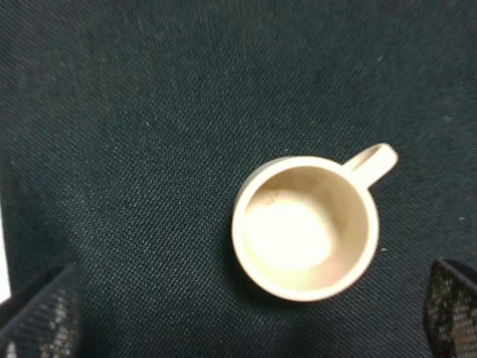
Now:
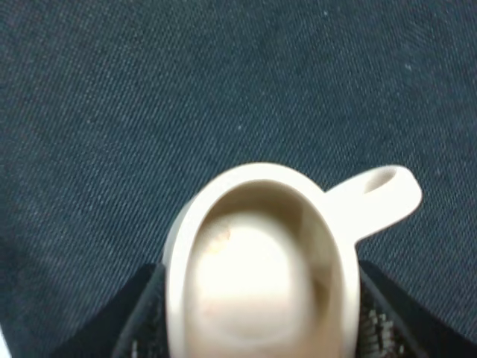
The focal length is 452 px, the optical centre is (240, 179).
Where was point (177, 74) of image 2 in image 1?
[236, 92]
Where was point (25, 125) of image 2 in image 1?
[87, 118]
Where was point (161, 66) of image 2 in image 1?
[223, 83]
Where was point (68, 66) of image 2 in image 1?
[137, 70]
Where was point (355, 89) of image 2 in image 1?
[397, 131]
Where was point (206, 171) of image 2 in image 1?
hidden
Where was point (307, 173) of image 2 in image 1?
hidden
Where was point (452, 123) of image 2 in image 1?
out of view
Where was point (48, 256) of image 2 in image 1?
[87, 244]
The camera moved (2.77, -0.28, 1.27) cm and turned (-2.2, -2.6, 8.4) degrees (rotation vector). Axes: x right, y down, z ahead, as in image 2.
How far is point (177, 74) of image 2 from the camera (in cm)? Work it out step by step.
Match in image 1: (236, 92)
Lens distortion: small
With the camera's turn undone = (236, 92) rotated by (2.2, 2.6, -8.4) degrees = (242, 74)
Disparity in x = 242 - 177 = 65 px
Pixels from centre = 242 - 240 = 2 px
Depth = (focal length * move right - pixels from centre * move ahead) / disparity = (452 * 2.77 - 2 * 1.27) / 65 = (1252.04 - 2.54) / 65 = 1249.5 / 65 = 19.2 cm
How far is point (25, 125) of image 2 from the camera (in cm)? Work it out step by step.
Match in image 1: (87, 118)
Lens distortion: small
With the camera's turn undone = (87, 118) rotated by (2.2, 2.6, -8.4) degrees = (100, 123)
Disparity in x = 100 - 25 = 75 px
Pixels from centre = 100 - 240 = -140 px
Depth = (focal length * move right - pixels from centre * move ahead) / disparity = (452 * 2.77 - (-140) * 1.27) / 75 = (1252.04 - (-177.8)) / 75 = 1429.84 / 75 = 19.1 cm
